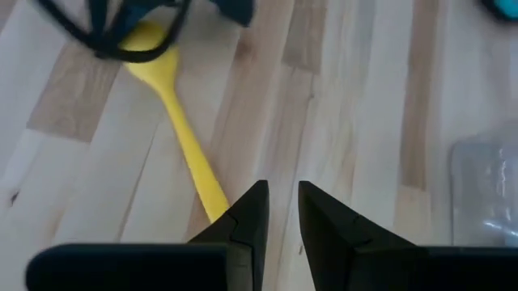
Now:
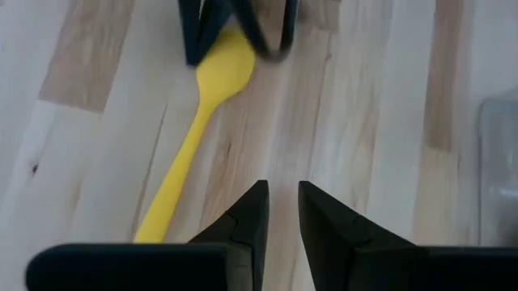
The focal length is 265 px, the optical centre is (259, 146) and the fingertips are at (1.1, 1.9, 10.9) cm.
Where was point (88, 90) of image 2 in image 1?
[77, 121]
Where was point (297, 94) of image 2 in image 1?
[280, 132]
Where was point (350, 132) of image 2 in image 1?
[329, 169]
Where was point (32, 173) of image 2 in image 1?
[11, 201]
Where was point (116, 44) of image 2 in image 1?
[108, 80]
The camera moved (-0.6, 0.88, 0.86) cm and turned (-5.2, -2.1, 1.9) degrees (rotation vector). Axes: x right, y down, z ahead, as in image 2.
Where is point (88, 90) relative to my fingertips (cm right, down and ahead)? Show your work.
Match in image 1: (77, 121)
Lens distortion: small
With the camera's turn undone = (77, 121) rotated by (5.2, 2.1, -1.9) degrees = (88, 103)
Shift in y = 103 - 90 = 13 px
Pixels from centre = 103 - 146 = -43 px
Depth = (focal length * move down - pixels from centre * move ahead) / shift = (265 * 0.88 - (-43) * 0.86) / 13 = (233.2 - (-36.98)) / 13 = 270.18 / 13 = 20.8 cm
Right of the camera ≈ -13.6 cm
Down from the camera ≈ -4.5 cm
From the fingertips = (right, down, depth) - fingertips = (-13.6, -4.5, 20.8) - (1.1, 1.9, 10.9) = (-14.7, -6.4, 9.9) cm
Between the fingers? no
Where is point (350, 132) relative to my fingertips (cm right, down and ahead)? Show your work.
Match in image 1: (329, 169)
Lens distortion: small
With the camera's turn undone = (329, 169) rotated by (5.2, 2.1, -1.9) degrees = (340, 142)
Shift in x = 340 - 350 = -10 px
Pixels from centre = 340 - 259 = 81 px
Depth = (focal length * move right - pixels from centre * move ahead) / shift = (265 * (-0.6) - 81 * 0.86) / (-10) = (-159 - 69.66) / (-10) = -228.66 / (-10) = 22.9 cm
Right of the camera = (x - centre x) * depth / focal length = (350 - 259) * 22.9 / 265 = 7.9 cm
Down from the camera = (y - centre y) * depth / focal length = (132 - 146) * 22.9 / 265 = -1.2 cm
From the fingertips = (right, down, depth) - fingertips = (7.9, -1.2, 22.9) - (1.1, 1.9, 10.9) = (6.8, -3.1, 12.0) cm
Between the fingers? no
